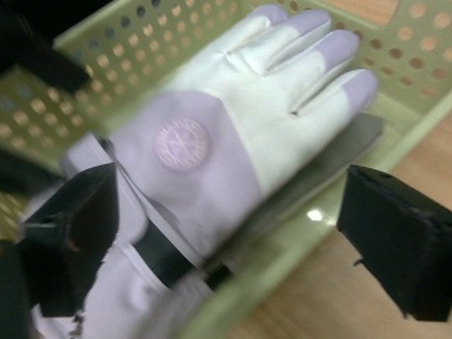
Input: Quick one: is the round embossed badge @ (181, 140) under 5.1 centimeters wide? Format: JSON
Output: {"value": true}
